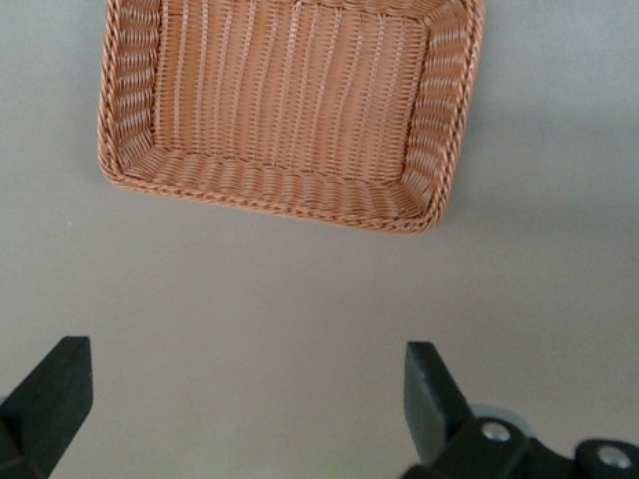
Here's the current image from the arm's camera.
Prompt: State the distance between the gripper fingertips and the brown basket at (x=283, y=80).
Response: 421 millimetres

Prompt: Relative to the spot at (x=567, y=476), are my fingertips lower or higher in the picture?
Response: higher

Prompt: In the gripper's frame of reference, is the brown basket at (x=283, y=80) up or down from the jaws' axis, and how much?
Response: up: 119 millimetres

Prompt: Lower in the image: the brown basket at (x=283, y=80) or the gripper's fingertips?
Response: the gripper's fingertips

